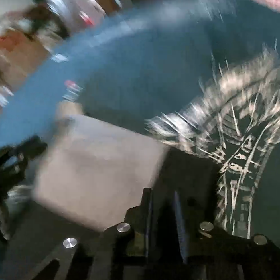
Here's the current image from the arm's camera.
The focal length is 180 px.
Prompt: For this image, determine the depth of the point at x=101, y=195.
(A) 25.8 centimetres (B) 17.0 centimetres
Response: B

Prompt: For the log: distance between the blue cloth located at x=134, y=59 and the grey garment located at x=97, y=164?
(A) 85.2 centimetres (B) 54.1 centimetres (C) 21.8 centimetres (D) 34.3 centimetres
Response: C

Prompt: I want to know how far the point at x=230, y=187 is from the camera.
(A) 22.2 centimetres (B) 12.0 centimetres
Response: B

